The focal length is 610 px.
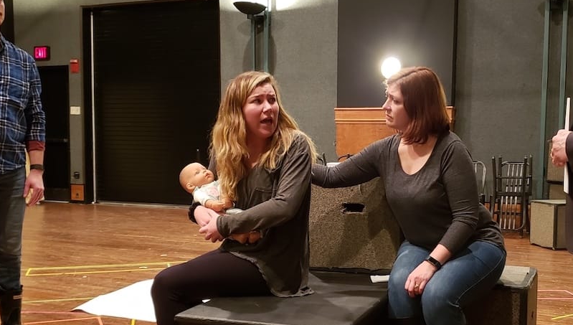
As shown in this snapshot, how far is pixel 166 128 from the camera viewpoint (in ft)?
27.5

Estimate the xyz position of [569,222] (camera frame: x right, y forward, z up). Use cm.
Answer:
(75, 157, -16)

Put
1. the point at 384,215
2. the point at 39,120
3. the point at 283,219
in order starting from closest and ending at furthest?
the point at 283,219
the point at 384,215
the point at 39,120

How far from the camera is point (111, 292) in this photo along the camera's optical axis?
12.9ft

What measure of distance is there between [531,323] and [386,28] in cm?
481

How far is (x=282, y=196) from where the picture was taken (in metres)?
2.11

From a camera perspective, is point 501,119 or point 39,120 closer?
point 39,120

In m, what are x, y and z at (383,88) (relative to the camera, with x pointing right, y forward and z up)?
(1.07, 6.72, 0.82)

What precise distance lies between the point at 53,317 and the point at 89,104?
578cm

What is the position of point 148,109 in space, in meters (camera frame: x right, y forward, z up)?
(-1.85, 8.46, 0.72)

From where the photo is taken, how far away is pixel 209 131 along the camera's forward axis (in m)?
7.84

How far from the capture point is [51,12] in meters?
8.94

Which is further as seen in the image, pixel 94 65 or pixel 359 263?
pixel 94 65

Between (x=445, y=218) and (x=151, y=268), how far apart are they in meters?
2.89

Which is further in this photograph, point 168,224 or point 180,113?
point 180,113

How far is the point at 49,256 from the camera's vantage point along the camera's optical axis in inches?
200

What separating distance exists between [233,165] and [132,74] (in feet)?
21.9

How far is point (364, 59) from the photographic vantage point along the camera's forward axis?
6.84 metres

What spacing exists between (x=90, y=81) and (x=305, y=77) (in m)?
3.20

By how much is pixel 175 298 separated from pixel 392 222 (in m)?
0.91

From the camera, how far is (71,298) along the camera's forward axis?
3.83 metres

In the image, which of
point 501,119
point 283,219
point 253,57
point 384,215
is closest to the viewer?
point 283,219

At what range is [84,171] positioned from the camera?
28.9 feet
